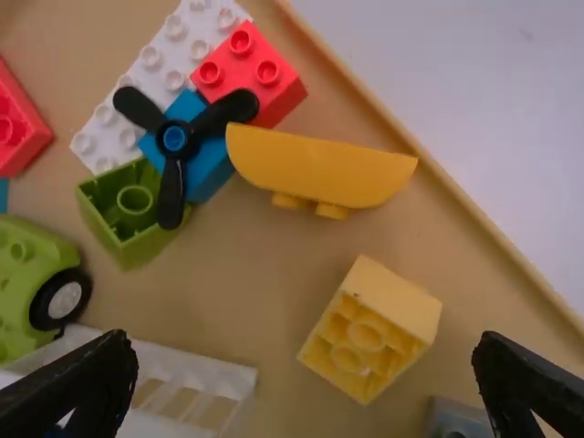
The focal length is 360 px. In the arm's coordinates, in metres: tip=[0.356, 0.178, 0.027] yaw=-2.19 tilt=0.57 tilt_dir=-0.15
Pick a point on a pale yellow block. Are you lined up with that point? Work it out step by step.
Pale yellow block: pixel (378, 324)
Where the gripper would land: (325, 325)
Offset right in the image ~ 0.018 m
Offset up in the image ~ 0.002 m
Image right, in the arm's axes = (cos(yaw), sin(yaw)) = (cos(-2.19), sin(-2.19)) = (-0.580, -0.814)
Image up, in the arm's axes = (-sin(yaw), cos(yaw)) = (0.814, -0.580)
Move = offset right * image right + offset up * image up = 0.018 * (-0.580, -0.814) + 0.002 * (0.814, -0.580) = (-0.009, -0.016) m
Target = tip + move = (0.356, 0.178) + (-0.009, -0.016) = (0.347, 0.162) m
Distance to move = sqrt((-0.009)**2 + (-0.016)**2) = 0.018 m
Lined up (within 0.02 m)? 0.018 < 0.02, so yes
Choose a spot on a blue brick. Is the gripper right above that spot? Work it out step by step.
Blue brick: pixel (210, 171)
Where the gripper would land: (325, 325)
Offset right in the image ~ -0.045 m
Offset up in the image ~ 0.056 m
Image right, in the arm's axes = (cos(yaw), sin(yaw)) = (cos(-2.19), sin(-2.19)) = (-0.580, -0.814)
Image up, in the arm's axes = (-sin(yaw), cos(yaw)) = (0.814, -0.580)
Move = offset right * image right + offset up * image up = -0.045 * (-0.580, -0.814) + 0.056 * (0.814, -0.580) = (0.072, 0.004) m
Target = tip + move = (0.356, 0.178) + (0.072, 0.004) = (0.428, 0.182) m
Distance to move = sqrt(0.072**2 + 0.004**2) = 0.072 m
Lined up (within 0.02 m)? 0.072 >= 0.02, so no
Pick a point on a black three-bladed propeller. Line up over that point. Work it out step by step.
Black three-bladed propeller: pixel (179, 139)
Where the gripper would land: (325, 325)
Offset right in the image ~ -0.055 m
Offset up in the image ~ 0.068 m
Image right, in the arm's axes = (cos(yaw), sin(yaw)) = (cos(-2.19), sin(-2.19)) = (-0.580, -0.814)
Image up, in the arm's axes = (-sin(yaw), cos(yaw)) = (0.814, -0.580)
Move = offset right * image right + offset up * image up = -0.055 * (-0.580, -0.814) + 0.068 * (0.814, -0.580) = (0.087, 0.005) m
Target = tip + move = (0.356, 0.178) + (0.087, 0.005) = (0.443, 0.183) m
Distance to move = sqrt(0.087**2 + 0.005**2) = 0.087 m
Already lined up (within 0.02 m)? 0.087 >= 0.02, so no
